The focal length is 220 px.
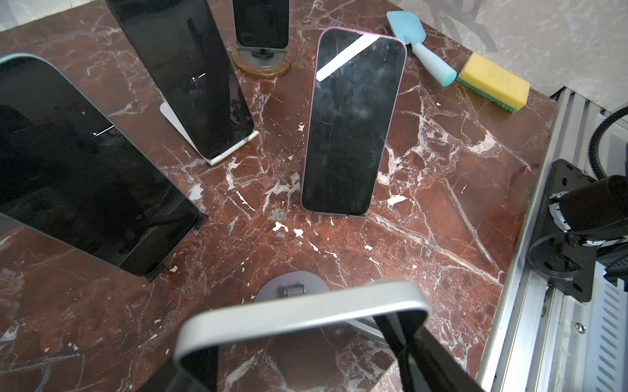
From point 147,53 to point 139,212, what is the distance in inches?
4.68

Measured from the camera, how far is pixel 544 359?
0.753ft

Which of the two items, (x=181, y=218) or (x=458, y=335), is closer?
(x=181, y=218)

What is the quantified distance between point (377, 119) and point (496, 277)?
0.758 feet

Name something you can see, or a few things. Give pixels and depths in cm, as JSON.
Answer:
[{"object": "blue spatula", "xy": [421, 48], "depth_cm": 40.6}, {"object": "grey round phone stand", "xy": [291, 288], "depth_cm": 21.9}]

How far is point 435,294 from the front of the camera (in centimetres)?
24.1

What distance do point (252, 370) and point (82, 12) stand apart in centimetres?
53.7

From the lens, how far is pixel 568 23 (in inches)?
15.59

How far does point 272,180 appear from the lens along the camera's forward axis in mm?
271

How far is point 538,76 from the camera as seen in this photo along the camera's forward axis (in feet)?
1.519

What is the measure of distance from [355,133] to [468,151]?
0.811 feet

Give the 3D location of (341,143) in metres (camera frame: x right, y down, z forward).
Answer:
(0.026, -0.043, 0.198)

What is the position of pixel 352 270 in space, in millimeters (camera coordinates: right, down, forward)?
(43, 77, 240)

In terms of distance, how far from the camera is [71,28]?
12.83 inches

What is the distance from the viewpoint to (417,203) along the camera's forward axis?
286 mm

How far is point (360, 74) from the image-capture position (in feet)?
0.582

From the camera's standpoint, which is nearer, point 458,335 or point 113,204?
point 113,204

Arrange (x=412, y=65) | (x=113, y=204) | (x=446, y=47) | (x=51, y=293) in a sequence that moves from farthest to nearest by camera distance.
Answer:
(x=446, y=47)
(x=412, y=65)
(x=51, y=293)
(x=113, y=204)
